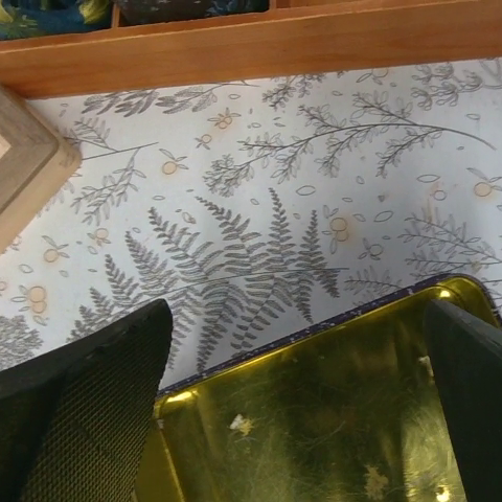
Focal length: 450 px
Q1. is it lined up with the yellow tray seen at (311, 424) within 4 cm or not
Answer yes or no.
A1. no

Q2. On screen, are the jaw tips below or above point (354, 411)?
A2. above

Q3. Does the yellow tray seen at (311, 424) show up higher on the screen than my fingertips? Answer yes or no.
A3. no

